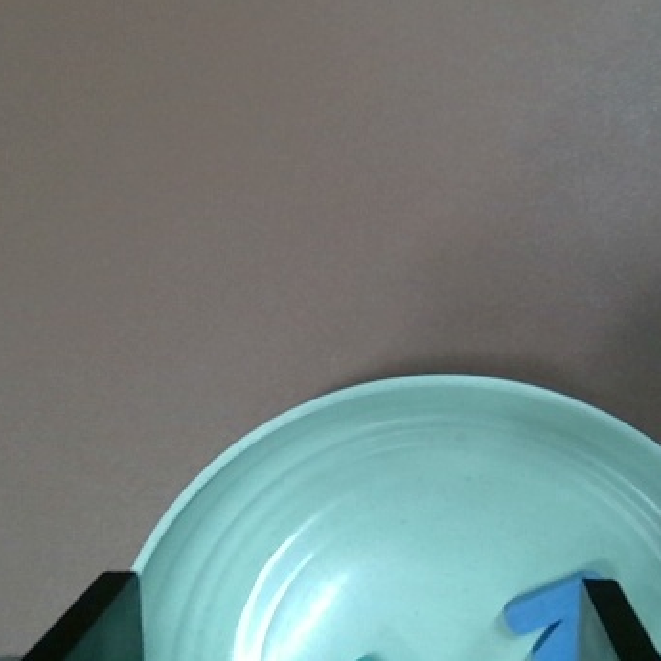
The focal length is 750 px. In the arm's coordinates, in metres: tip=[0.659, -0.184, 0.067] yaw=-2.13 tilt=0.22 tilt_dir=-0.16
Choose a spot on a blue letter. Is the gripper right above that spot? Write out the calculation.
Blue letter: pixel (543, 617)
Where the gripper would land: (395, 558)
Offset right in the image ~ 0.045 m
Offset up in the image ~ -0.017 m
Image right, in the arm's axes = (cos(yaw), sin(yaw)) = (cos(-2.13), sin(-2.13)) = (-0.531, -0.848)
Image up, in the arm's axes = (-sin(yaw), cos(yaw)) = (0.848, -0.531)
Move = offset right * image right + offset up * image up = 0.045 * (-0.531, -0.848) + (-0.017) * (0.848, -0.531) = (-0.038, -0.029) m
Target = tip + move = (0.659, -0.184) + (-0.038, -0.029) = (0.621, -0.213) m
Distance to move = sqrt((-0.038)**2 + (-0.029)**2) = 0.048 m
Lined up (within 0.02 m)? 0.048 >= 0.02, so no
